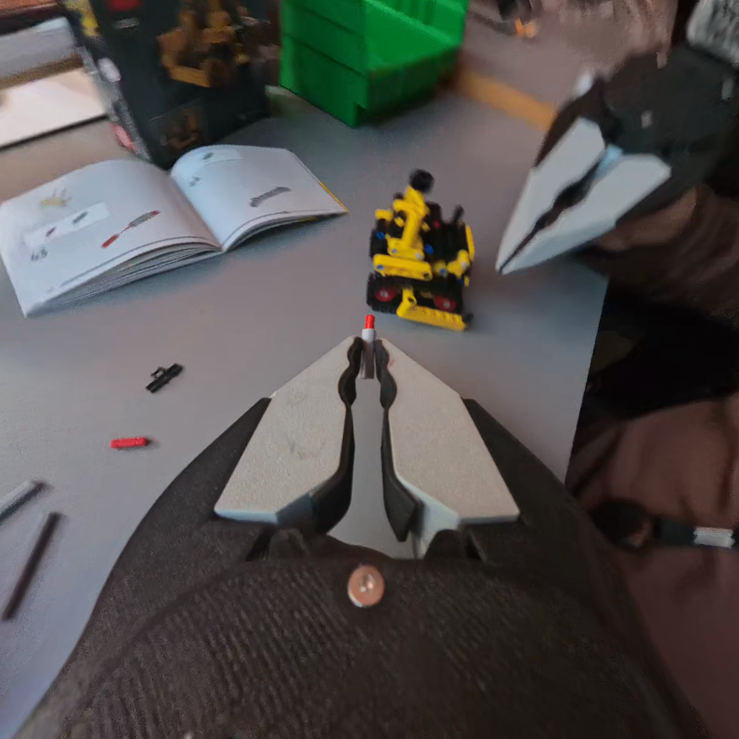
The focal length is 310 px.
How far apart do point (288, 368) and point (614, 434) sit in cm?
28.8

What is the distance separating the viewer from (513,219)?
198 millimetres

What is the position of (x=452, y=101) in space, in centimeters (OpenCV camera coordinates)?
(11.5, -37.2, 43.0)

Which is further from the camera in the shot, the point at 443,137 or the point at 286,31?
the point at 443,137

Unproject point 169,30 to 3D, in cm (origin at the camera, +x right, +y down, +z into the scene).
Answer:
(-13.9, -23.6, 21.6)

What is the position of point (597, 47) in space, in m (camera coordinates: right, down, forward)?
(0.417, -0.589, 0.568)

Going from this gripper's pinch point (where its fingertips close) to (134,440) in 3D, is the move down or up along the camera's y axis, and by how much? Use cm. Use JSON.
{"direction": "down", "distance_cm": 5.1}

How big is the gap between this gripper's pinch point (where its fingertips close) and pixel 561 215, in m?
0.142

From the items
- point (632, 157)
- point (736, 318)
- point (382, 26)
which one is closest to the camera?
point (632, 157)

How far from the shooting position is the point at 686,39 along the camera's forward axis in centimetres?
18.2

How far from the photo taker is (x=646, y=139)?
0.183 m

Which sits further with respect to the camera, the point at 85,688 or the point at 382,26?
the point at 382,26

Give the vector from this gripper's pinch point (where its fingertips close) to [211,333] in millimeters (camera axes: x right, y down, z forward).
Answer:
(-102, -8, 50)

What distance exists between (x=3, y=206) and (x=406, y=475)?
32.3 cm

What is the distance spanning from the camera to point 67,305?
0.634 feet

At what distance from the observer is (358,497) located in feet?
0.559

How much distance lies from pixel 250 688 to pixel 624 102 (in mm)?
299

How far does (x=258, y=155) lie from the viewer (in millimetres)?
280

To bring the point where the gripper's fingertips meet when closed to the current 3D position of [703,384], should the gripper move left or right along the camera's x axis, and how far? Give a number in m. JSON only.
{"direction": "right", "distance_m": 0.373}

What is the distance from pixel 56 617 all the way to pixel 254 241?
23.8 cm

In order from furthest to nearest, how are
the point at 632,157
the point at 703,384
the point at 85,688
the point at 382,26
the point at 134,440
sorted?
the point at 382,26, the point at 703,384, the point at 632,157, the point at 134,440, the point at 85,688

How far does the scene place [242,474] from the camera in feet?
0.237

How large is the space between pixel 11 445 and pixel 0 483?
0.018 meters

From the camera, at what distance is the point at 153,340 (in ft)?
0.631

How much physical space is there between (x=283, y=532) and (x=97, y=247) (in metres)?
0.236

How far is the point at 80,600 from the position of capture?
0.131 metres
